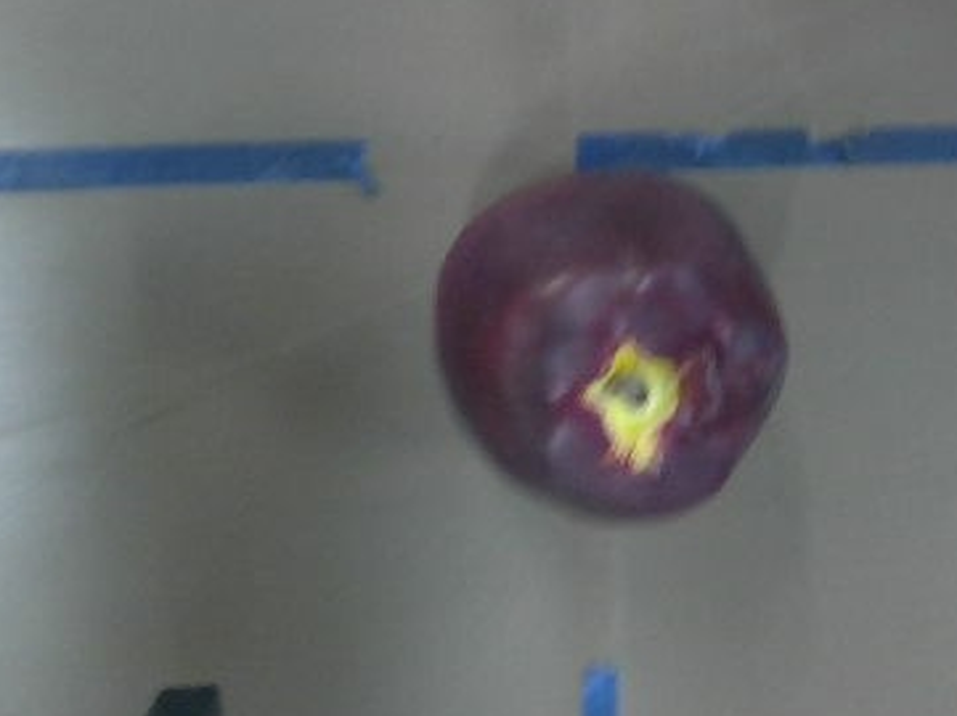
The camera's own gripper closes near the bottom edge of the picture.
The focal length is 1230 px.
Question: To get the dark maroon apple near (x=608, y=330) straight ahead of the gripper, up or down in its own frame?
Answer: up

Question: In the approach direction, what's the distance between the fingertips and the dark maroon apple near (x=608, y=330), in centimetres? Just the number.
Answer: 10.6

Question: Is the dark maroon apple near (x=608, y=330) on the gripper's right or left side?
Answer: right

